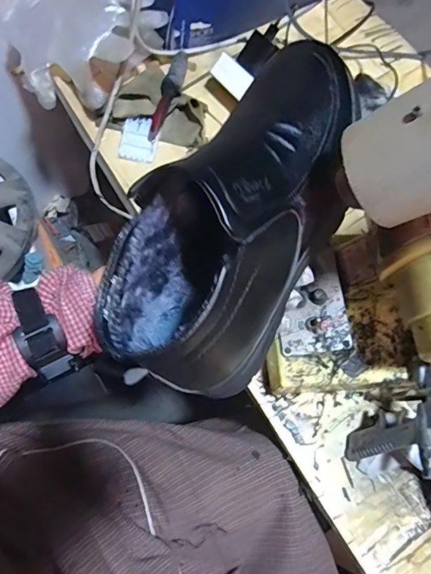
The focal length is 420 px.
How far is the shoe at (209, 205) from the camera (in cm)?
29.0
